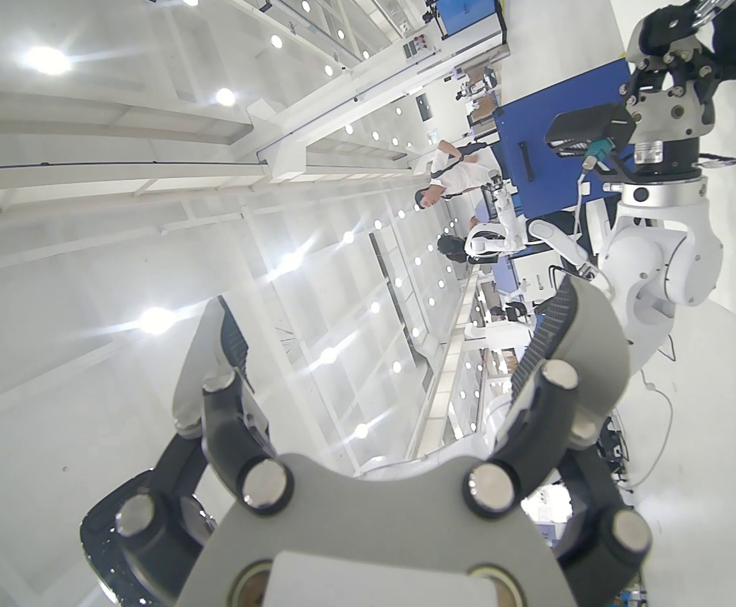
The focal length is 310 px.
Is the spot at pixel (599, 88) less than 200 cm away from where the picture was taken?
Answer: Yes.
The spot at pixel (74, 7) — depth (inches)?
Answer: 90.3 in.
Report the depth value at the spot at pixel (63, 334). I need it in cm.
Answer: 245.8 cm.
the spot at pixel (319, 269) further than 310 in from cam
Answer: No.
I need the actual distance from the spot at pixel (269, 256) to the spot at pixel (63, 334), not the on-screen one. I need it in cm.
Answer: 231.9 cm.
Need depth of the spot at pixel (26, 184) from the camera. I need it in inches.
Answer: 86.1 in.
